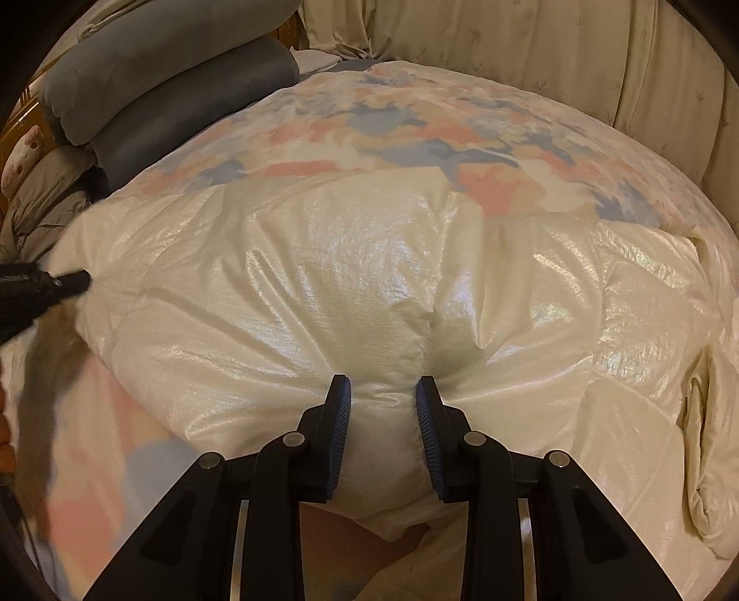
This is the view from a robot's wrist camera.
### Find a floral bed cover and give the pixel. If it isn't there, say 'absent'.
<416, 120>

